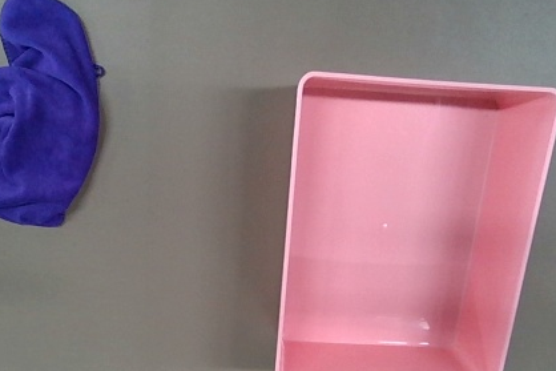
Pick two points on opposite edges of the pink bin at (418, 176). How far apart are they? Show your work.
Real size ≈ 24.8 cm
Edges: (288, 229), (529, 248)
Apparent size = √((529 − 288)² + (248 − 229)²) = 242 px
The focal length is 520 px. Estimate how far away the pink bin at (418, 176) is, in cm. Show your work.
Depth = focal length × real size / apparent size = 520 × 24.8 / 242 = 53.3 cm
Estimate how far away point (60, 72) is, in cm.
52.1
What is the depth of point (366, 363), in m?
0.59
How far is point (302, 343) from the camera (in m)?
0.63
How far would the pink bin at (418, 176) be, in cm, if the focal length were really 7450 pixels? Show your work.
Depth = focal length × real size / apparent size = 7450 × 24.8 / 242 = 763.5 cm
